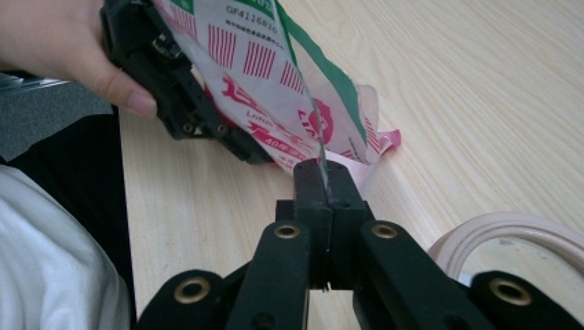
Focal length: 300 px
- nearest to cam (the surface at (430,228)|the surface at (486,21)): surface at (430,228)
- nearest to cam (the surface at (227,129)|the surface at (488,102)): surface at (227,129)
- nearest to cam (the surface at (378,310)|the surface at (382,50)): surface at (378,310)
